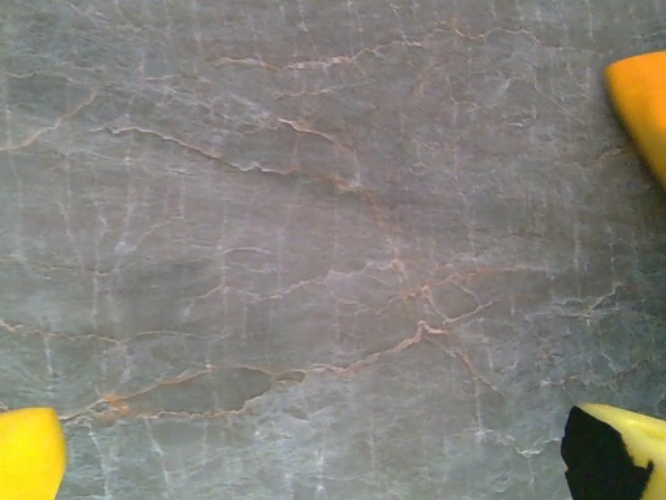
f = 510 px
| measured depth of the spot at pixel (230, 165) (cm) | 19.6 |
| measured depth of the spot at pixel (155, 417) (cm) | 18.1 |
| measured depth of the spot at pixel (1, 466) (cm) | 7.6 |
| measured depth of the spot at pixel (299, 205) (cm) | 20.4 |
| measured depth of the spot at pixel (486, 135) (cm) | 23.5 |
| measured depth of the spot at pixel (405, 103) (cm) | 22.3 |
